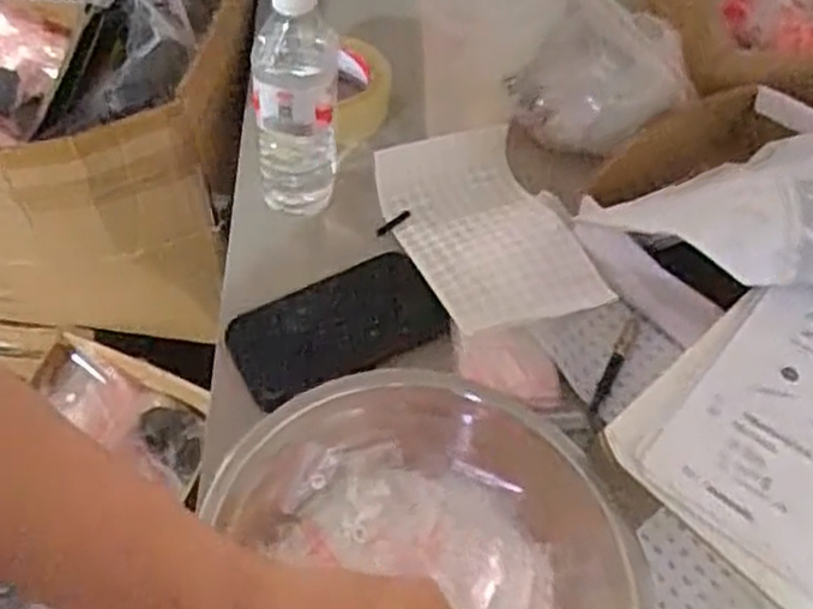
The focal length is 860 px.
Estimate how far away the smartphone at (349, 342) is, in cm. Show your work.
Opposite edges: (236, 370), (430, 287)
Physical span across the line of sight ≈ 16.5 cm
Span in pixels = √((430 - 236)² + (370 - 287)²) = 211 px
Depth = focal length × physical span / span in pixels = 860 × 16.5 / 211 = 67.3 cm
